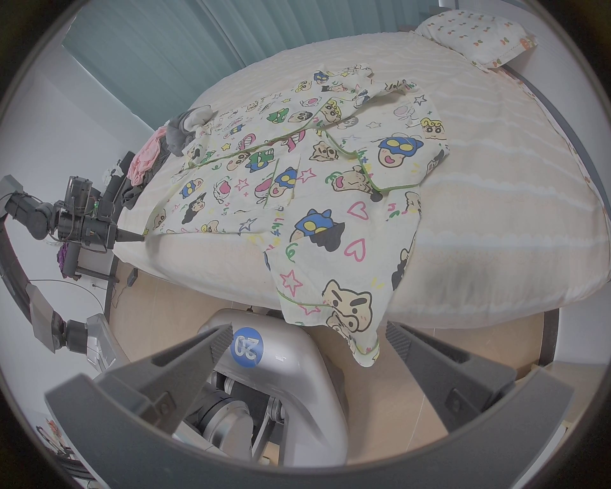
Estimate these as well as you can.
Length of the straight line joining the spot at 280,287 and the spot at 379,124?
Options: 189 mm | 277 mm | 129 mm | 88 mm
277 mm
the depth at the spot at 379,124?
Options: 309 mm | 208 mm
208 mm
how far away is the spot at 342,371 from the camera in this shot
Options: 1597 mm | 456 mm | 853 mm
456 mm
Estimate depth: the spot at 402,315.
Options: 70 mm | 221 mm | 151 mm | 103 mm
151 mm
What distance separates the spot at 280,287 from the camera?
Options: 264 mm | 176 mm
176 mm
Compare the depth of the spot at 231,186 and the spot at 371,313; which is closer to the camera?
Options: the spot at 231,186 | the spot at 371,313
the spot at 371,313
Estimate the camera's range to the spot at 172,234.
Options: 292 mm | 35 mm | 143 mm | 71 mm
292 mm
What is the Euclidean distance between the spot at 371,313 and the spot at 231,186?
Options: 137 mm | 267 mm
267 mm
